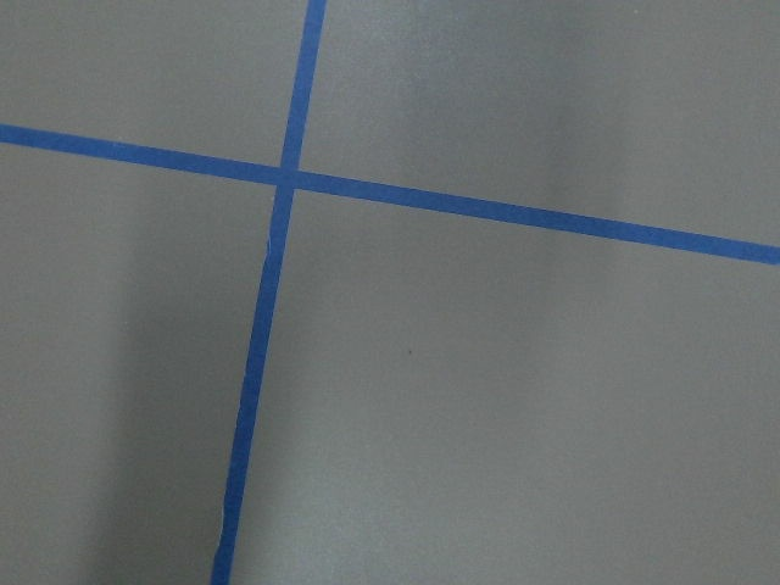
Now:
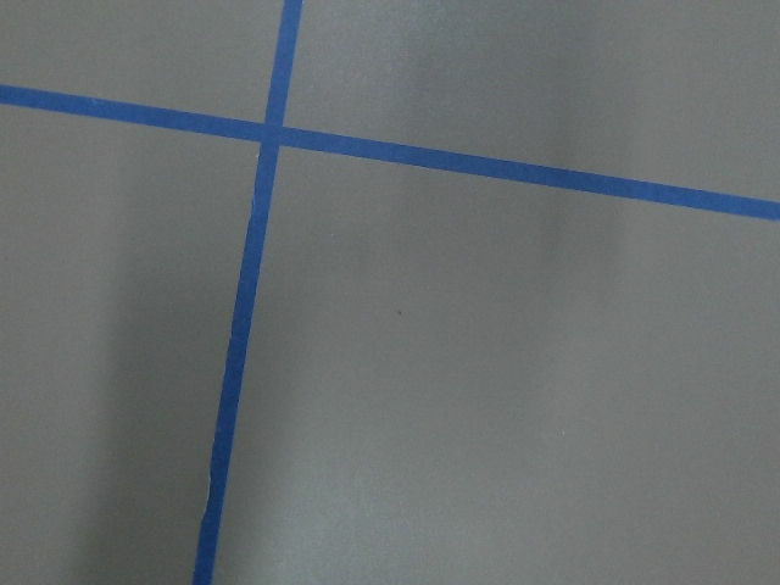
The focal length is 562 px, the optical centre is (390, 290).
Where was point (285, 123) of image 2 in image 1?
[301, 167]
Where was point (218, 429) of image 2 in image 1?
[232, 465]
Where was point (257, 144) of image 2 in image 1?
[273, 187]
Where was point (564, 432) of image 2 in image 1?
[570, 469]
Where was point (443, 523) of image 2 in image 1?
[450, 558]
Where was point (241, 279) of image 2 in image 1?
[256, 318]
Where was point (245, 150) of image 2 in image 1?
[261, 193]
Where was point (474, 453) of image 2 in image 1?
[482, 490]
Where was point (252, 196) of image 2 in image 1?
[268, 238]
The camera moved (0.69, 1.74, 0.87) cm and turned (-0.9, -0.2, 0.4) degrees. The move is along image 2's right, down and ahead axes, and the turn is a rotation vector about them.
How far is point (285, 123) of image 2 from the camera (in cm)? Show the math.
Match in image 1: (301, 167)
Lens distortion: small
Corrected for the turn = (301, 167) rotated by (0.9, 0.2, -0.4) degrees = (302, 158)
Parallax in y = 158 - 123 = 35 px
Pixels from centre = 158 - 290 = -132 px
Depth = (focal length * move down - pixels from centre * move ahead) / parallax = (562 * 1.74 - (-132) * 0.87) / 35 = (977.88 - (-114.84)) / 35 = 1092.72 / 35 = 31.2 cm
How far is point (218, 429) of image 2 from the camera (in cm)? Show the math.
Match in image 1: (232, 465)
Lens distortion: small
Corrected for the turn = (232, 465) rotated by (0.9, 0.2, -0.4) degrees = (236, 456)
Parallax in y = 456 - 429 = 27 px
Pixels from centre = 456 - 290 = 166 px
Depth = (focal length * move down - pixels from centre * move ahead) / parallax = (562 * 1.74 - 166 * 0.87) / 27 = (977.88 - 144.42) / 27 = 833.46 / 27 = 30.9 cm
